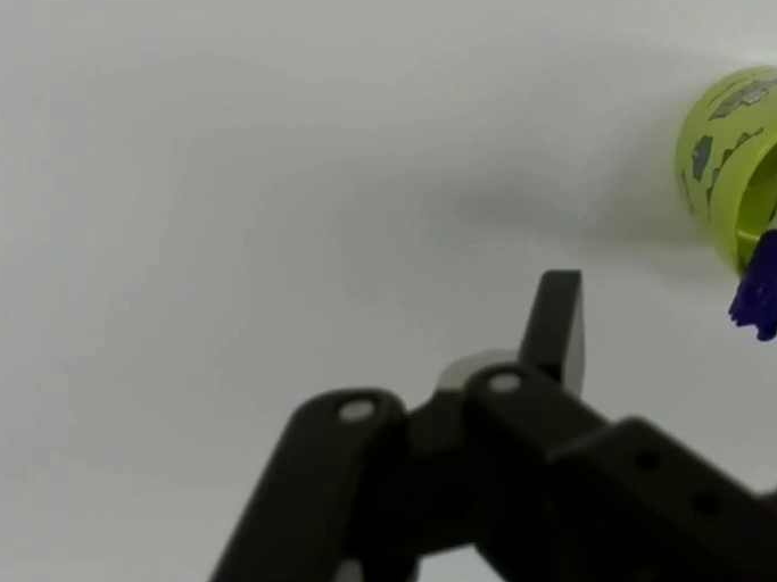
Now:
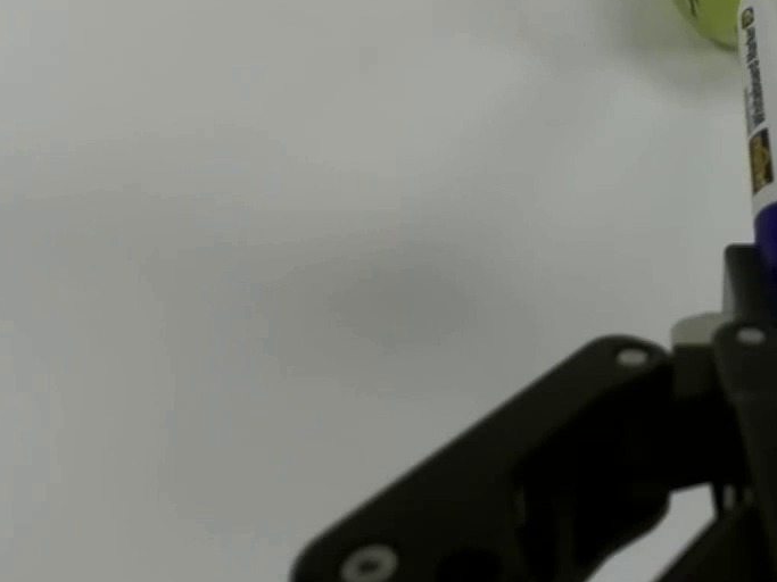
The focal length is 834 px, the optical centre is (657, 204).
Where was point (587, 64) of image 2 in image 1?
[589, 244]
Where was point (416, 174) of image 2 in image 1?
[409, 324]
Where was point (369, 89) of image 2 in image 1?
[376, 243]
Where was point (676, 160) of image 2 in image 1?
[661, 341]
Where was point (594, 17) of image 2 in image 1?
[602, 203]
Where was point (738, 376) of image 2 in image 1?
on the gripper
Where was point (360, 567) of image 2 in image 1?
on the gripper
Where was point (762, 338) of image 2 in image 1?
on the gripper
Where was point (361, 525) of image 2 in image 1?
on the gripper
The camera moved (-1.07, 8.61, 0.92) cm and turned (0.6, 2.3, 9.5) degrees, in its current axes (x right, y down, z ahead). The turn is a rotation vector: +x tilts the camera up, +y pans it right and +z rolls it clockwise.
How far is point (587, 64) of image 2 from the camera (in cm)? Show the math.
Same point in image 1: (589, 244)
Lens distortion: small
Corrected for the turn = (589, 244) rotated by (-0.6, -2.3, -9.5) degrees = (564, 266)
Disparity in y = 266 - 64 = 202 px
Pixels from centre = 266 - 204 = 62 px
Depth = (focal length * move down - pixels from centre * move ahead) / disparity = (834 * 8.61 - 62 * 0.92) / 202 = (7180.74 - 57.04) / 202 = 7123.7 / 202 = 35.3 cm
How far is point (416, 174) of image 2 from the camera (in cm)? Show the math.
Same point in image 1: (409, 324)
Lens distortion: small
Corrected for the turn = (409, 324) rotated by (-0.6, -2.3, -9.5) degrees = (396, 377)
Disparity in y = 377 - 174 = 203 px
Pixels from centre = 377 - 204 = 173 px
Depth = (focal length * move down - pixels from centre * move ahead) / disparity = (834 * 8.61 - 173 * 0.92) / 203 = (7180.74 - 159.16) / 203 = 7021.58 / 203 = 34.6 cm
